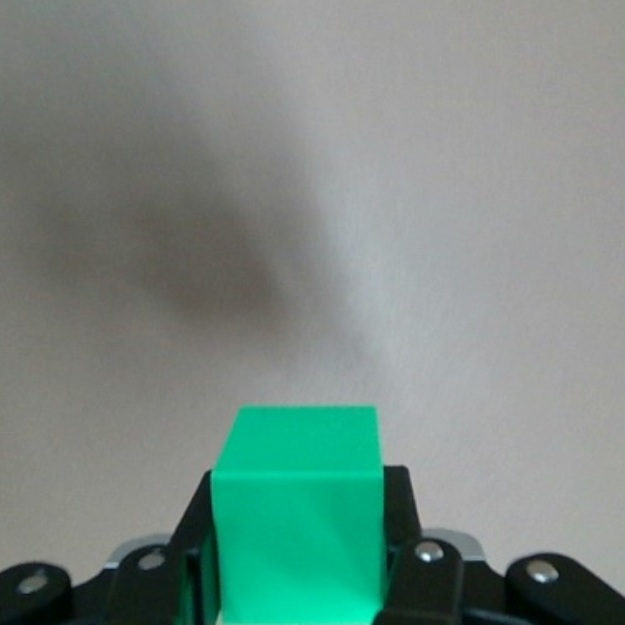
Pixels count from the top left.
> Edge to edge, how wide is the green cube (centimeters)?
Looks like 3.3 centimeters.
> What depth would a depth sensor at the camera report for the green cube (centimeters)?
Maybe 12.6 centimeters.
> Roughly how long would you say the green cube is (centimeters)?
4.7 centimeters end to end.
